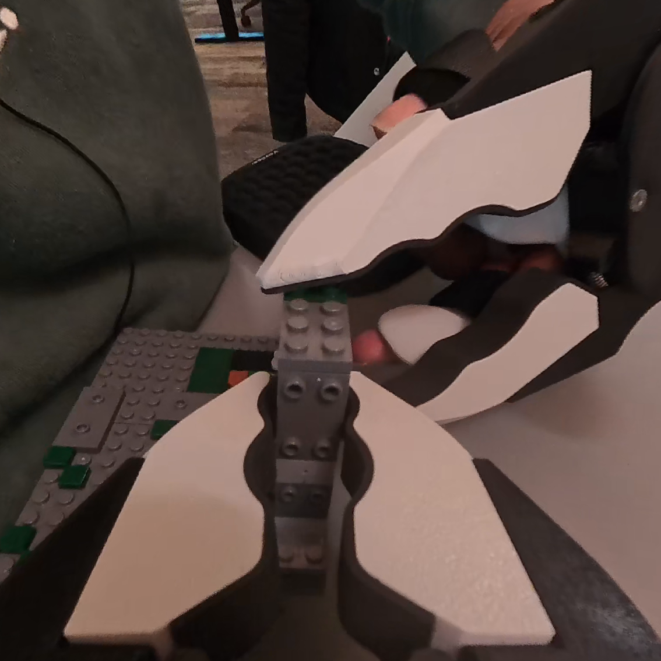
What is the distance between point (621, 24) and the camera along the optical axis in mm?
127

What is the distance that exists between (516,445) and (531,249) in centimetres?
8.6

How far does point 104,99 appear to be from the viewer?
0.703ft

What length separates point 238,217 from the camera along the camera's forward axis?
0.335m

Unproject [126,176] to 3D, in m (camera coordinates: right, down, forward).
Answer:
(-0.090, -0.065, 0.218)

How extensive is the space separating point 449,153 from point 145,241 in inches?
6.46

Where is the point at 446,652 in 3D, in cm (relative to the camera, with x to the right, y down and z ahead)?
(1.5, 4.3, 5.6)

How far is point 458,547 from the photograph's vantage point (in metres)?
0.072

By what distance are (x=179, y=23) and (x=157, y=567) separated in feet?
0.871

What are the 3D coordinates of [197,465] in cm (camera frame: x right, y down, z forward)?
(-2.6, 2.7, 8.8)

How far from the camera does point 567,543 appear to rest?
7.3 centimetres

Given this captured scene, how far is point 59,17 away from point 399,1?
14.1 cm

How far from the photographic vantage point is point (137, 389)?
18.8 cm

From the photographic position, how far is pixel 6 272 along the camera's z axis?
178 millimetres

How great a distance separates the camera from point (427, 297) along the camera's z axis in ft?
0.927

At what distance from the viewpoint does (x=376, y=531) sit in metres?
0.074
